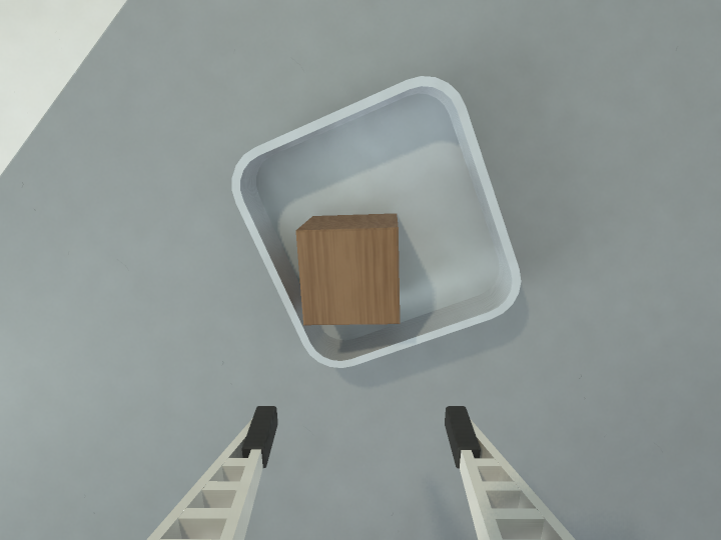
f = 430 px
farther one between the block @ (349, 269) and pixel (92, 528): pixel (92, 528)
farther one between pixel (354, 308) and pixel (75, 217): pixel (75, 217)
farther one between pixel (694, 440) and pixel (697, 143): pixel (694, 440)
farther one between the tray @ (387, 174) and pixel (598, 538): pixel (598, 538)
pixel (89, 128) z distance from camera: 26.4 cm
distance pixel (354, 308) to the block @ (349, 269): 2.1 cm
